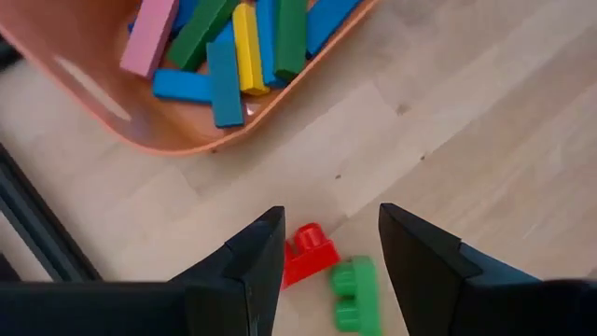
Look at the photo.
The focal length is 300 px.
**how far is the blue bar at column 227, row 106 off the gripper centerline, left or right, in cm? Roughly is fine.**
left: 7 cm

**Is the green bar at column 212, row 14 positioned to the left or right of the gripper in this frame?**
left

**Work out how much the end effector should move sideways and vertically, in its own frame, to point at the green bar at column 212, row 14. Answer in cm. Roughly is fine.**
left: 9 cm, up: 9 cm

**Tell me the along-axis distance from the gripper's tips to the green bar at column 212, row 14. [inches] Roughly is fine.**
~7 in

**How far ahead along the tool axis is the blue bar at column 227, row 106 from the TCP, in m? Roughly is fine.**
~0.16 m

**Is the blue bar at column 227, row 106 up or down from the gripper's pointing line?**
up

